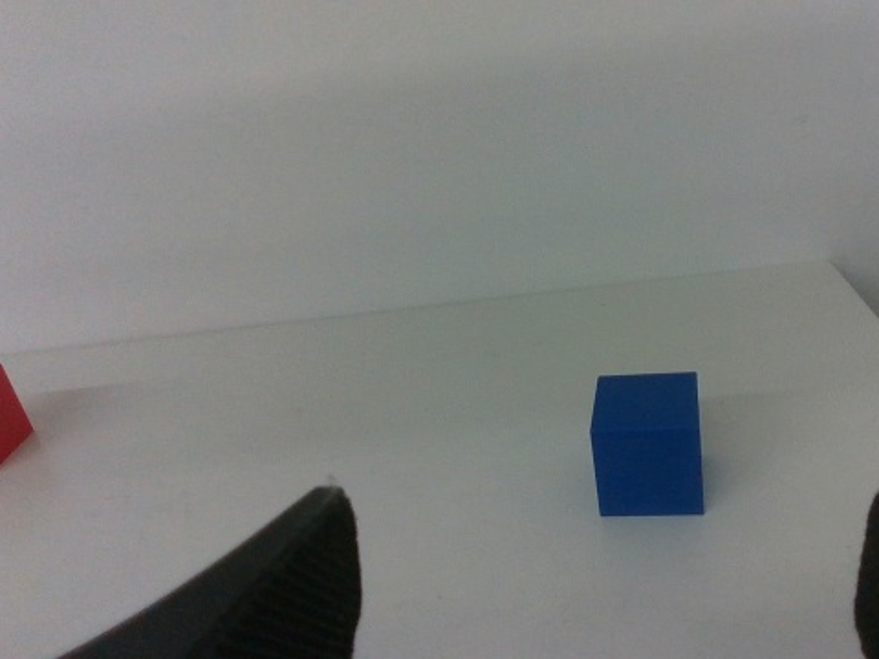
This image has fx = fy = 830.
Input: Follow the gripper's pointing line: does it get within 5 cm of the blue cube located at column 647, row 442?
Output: no
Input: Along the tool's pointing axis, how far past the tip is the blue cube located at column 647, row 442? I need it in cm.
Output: Along where the gripper points, the separation between its tips and the blue cube located at column 647, row 442 is 23.0 cm.
